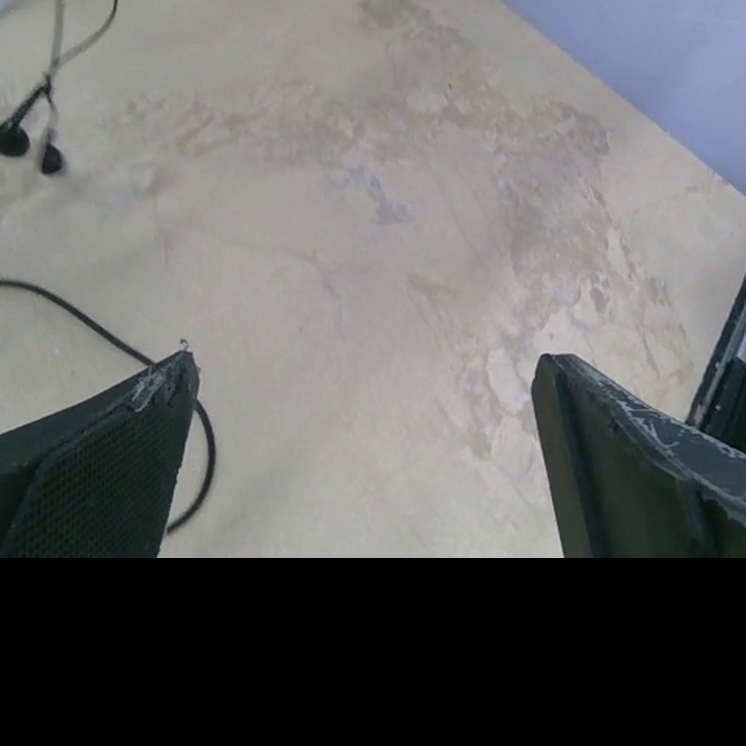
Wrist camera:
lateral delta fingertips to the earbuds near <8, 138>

left: 0.22m

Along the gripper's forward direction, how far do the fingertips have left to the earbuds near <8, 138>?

0.22m

